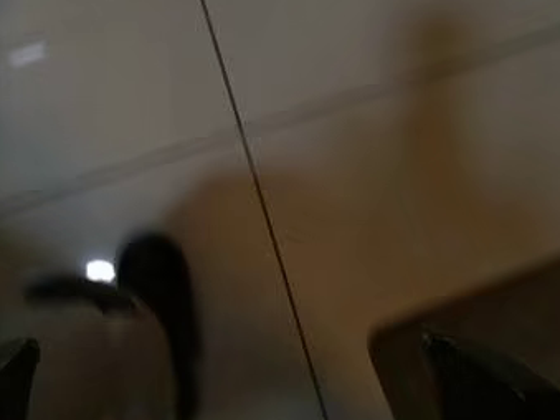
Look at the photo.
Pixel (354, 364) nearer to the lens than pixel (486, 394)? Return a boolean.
False
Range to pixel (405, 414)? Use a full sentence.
The camera sees pixel (405, 414) at a depth of 64.7 centimetres.
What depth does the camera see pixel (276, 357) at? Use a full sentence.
Pixel (276, 357) has a depth from the camera of 63.8 centimetres.
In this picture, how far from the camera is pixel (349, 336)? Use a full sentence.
The distance between the lens and pixel (349, 336) is 64.3 centimetres.
